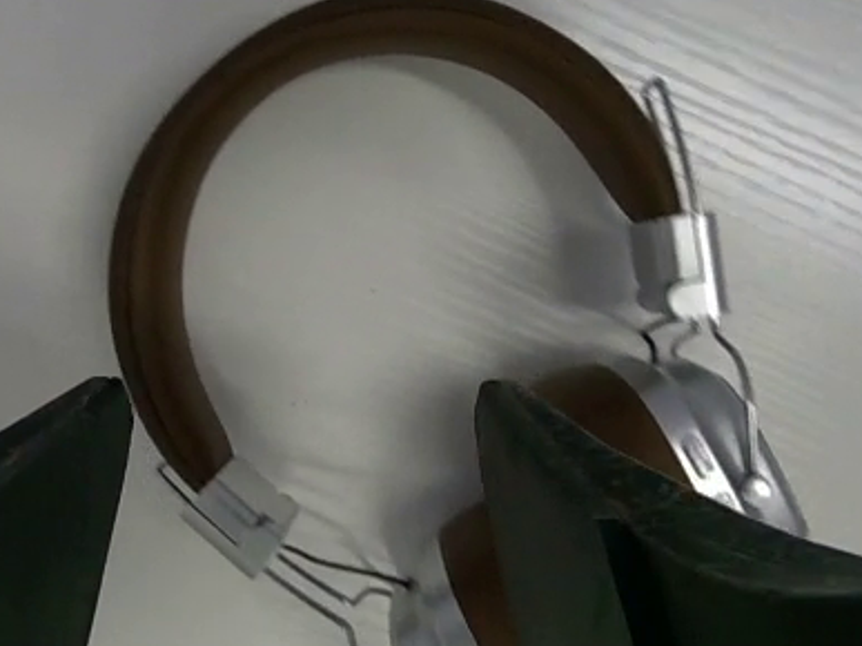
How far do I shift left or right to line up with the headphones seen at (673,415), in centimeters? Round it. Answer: 9 cm right
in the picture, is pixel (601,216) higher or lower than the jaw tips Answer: higher
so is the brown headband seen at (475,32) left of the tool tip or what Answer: no
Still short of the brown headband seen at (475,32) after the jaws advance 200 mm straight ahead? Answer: no
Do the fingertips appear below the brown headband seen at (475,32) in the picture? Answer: yes
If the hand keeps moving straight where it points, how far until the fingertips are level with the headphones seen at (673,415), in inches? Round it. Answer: 1 in
